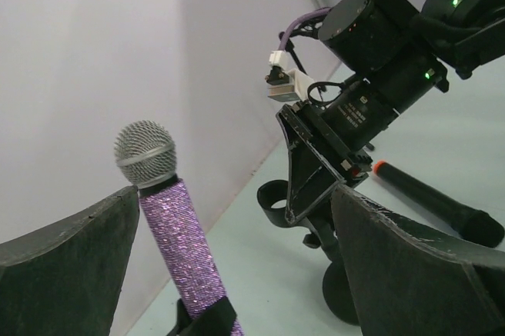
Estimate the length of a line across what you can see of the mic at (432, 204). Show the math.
True span ~ 21.7 cm
Opposite edges: (380, 178), (502, 239)
Span in pixels = sqrt((502 - 380)**2 + (239 - 178)**2) = 136 px
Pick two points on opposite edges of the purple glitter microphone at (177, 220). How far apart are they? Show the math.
True span ~ 16.7 cm
Opposite edges: (131, 124), (216, 301)
Span in pixels = sqrt((216 - 131)**2 + (301 - 124)**2) = 196 px
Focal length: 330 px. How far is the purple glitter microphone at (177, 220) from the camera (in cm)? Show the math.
Depth = focal length * true span / span in pixels = 330 * 16.7 / 196 = 28.1 cm
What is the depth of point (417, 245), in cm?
8.1
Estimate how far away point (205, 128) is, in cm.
85.0
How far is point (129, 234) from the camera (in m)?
0.138
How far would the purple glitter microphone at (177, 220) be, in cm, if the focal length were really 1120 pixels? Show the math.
Depth = focal length * true span / span in pixels = 1120 * 16.7 / 196 = 95.4 cm
